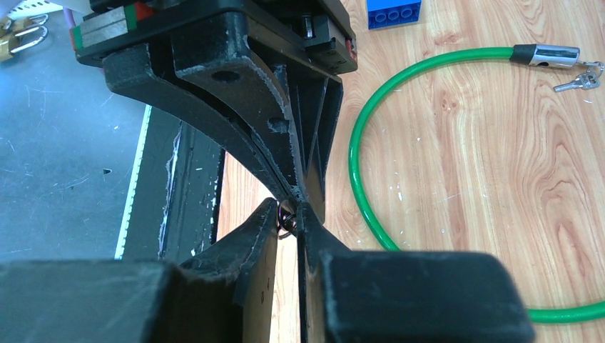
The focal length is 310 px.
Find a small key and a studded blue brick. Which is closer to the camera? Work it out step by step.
Small key: at (586, 81), depth ≈ 32.5 cm
Studded blue brick: at (402, 13), depth ≈ 38.5 cm
Compare the depths: 32.5 < 38.5
Closer: small key
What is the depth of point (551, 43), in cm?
34.8
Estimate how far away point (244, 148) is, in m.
0.127
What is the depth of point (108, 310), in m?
0.031
